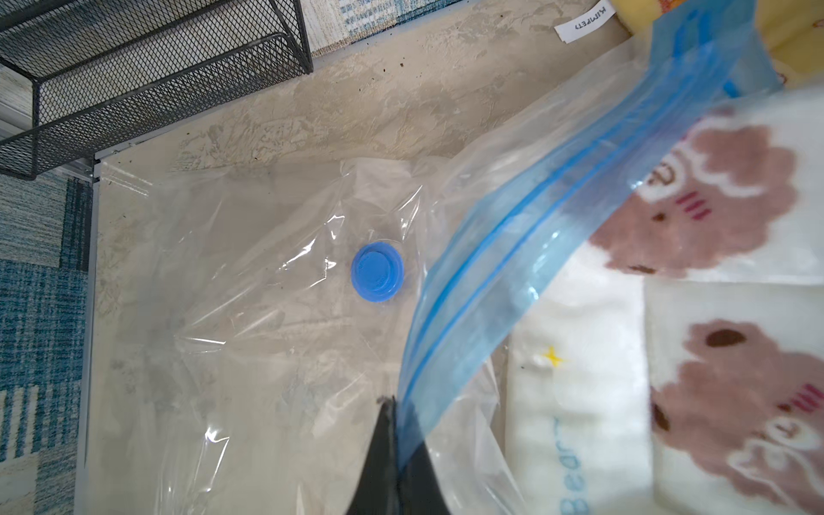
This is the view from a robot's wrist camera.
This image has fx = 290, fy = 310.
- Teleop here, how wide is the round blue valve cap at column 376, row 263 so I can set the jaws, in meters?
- 0.050 meters
